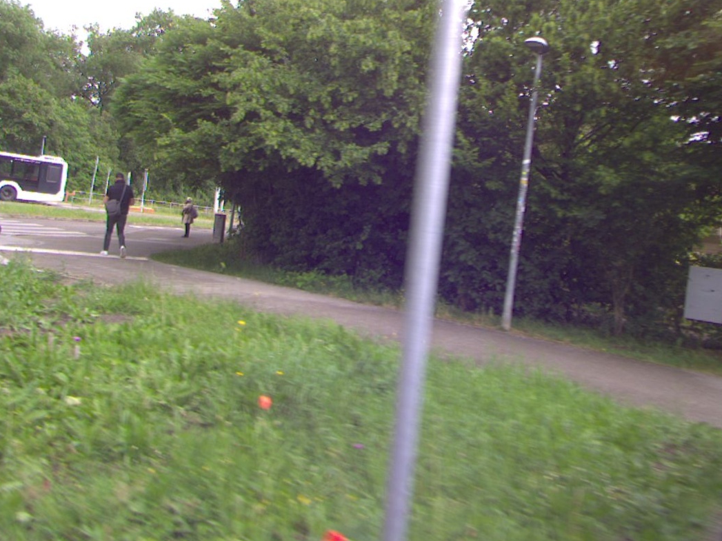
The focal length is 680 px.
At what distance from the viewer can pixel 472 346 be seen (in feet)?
26.9

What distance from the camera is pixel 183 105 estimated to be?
1589 centimetres

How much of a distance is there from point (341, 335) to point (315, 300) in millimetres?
3849

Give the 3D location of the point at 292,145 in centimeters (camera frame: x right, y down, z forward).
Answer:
(-111, -196, 1107)

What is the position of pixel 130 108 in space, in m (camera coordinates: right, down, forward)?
(-5.42, -3.68, 16.16)

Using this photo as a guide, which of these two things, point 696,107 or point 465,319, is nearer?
point 696,107

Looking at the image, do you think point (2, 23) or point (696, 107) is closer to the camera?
point (696, 107)

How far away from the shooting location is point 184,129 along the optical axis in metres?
13.6

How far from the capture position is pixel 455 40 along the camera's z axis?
2102 mm

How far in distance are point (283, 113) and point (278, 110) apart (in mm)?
217

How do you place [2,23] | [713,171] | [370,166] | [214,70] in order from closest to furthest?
[713,171], [370,166], [214,70], [2,23]

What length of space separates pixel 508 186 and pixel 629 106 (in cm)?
227

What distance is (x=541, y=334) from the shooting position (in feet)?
31.5

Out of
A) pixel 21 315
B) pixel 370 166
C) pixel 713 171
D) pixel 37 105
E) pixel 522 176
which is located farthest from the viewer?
pixel 37 105

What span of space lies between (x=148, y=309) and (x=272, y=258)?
311 inches

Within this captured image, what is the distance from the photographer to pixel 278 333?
22.5 ft

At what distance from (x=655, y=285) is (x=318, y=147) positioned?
5.93 m

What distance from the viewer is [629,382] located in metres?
7.23

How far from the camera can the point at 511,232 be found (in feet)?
35.4

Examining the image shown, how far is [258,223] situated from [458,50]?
13.7m

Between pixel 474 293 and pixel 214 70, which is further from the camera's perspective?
pixel 214 70

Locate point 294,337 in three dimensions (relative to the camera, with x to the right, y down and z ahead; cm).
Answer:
(-64, 62, 670)

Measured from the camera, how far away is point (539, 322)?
35.4ft
